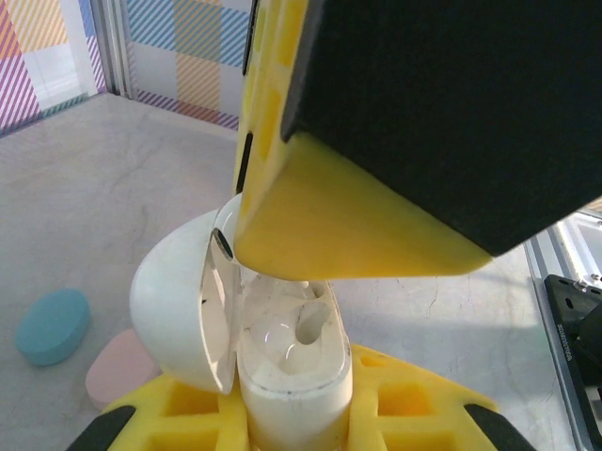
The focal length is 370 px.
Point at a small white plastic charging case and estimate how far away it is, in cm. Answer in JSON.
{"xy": [195, 321], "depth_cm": 5.5}
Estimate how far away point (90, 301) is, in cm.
32.4
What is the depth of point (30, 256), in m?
0.350
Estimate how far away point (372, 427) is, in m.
0.055
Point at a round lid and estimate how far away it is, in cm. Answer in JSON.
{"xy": [184, 295], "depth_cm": 5.8}
